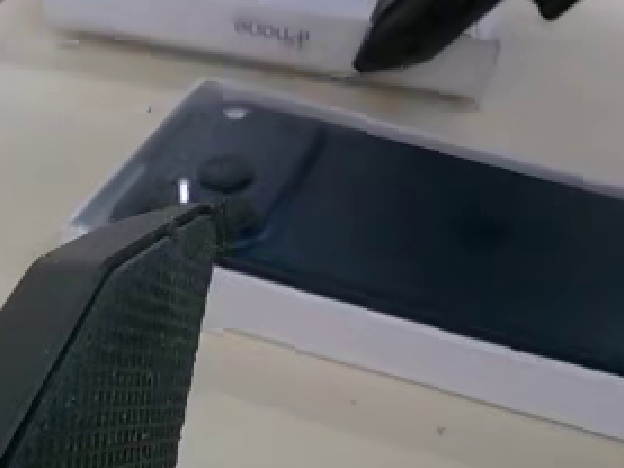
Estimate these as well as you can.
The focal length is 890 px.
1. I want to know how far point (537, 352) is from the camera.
8.6 in.
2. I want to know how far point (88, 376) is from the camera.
2.9 in.
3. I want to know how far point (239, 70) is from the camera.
14.1 in.
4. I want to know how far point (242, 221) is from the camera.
9.7 in.
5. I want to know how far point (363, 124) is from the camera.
11.5 in.
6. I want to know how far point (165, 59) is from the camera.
14.3 in.
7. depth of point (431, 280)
9.3 in.
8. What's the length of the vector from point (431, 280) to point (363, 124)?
2.9 in.
